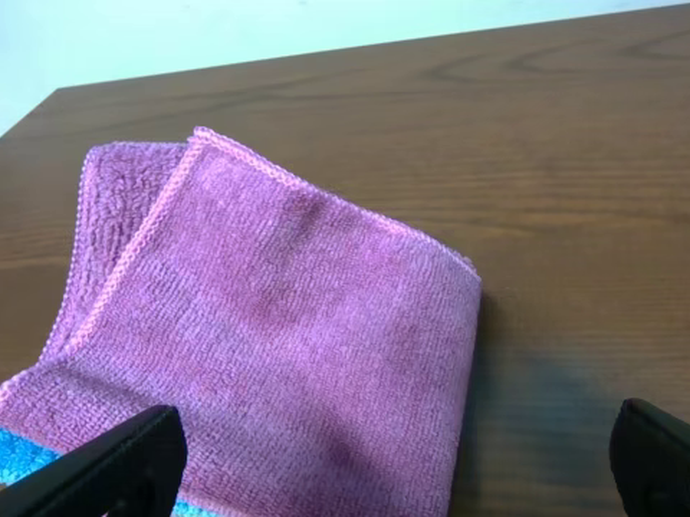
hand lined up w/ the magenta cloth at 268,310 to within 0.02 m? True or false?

false

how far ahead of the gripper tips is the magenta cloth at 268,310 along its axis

approximately 7.6 cm

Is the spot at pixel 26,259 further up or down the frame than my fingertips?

up

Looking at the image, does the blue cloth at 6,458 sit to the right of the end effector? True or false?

false

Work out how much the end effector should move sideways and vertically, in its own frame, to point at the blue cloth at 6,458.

left 14.0 cm / down 6.8 cm

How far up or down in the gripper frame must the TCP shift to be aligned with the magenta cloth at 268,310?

down 2.1 cm

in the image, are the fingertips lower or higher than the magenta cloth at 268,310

lower

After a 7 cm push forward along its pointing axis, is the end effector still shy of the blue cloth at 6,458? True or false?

false

